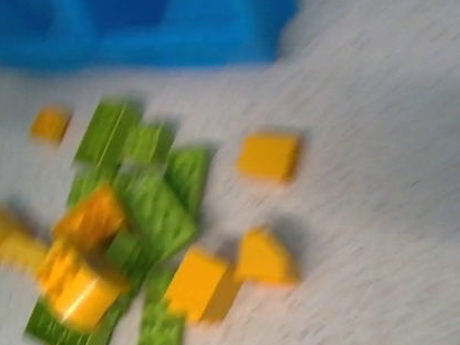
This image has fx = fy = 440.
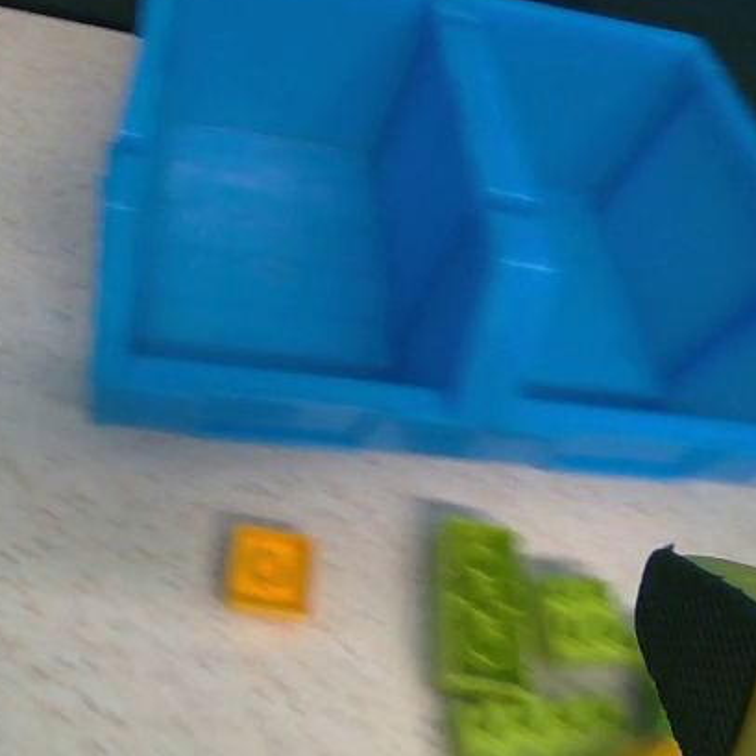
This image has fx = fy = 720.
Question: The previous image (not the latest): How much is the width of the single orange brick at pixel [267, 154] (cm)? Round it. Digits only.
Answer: 4

